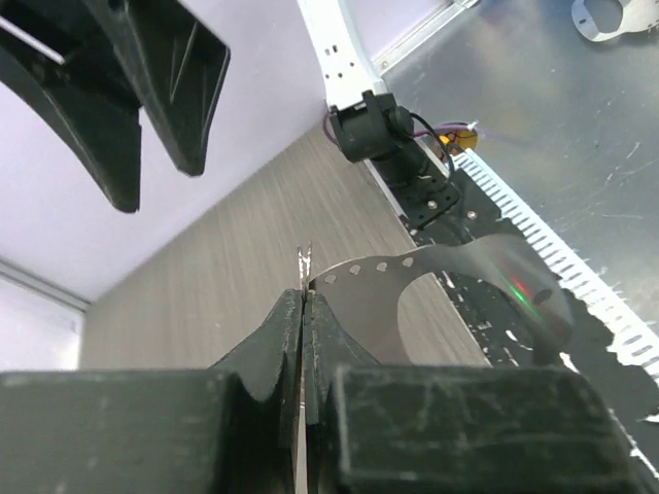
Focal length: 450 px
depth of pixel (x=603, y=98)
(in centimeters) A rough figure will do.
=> Maybe 53 centimeters.
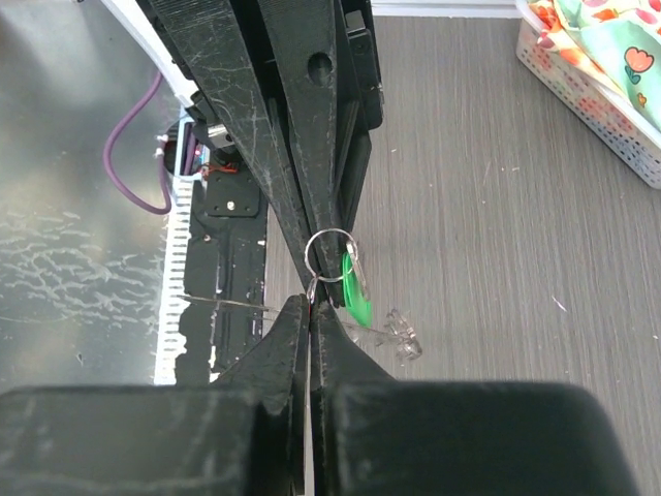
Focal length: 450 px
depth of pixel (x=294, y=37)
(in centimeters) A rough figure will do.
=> Maybe 13 centimeters.
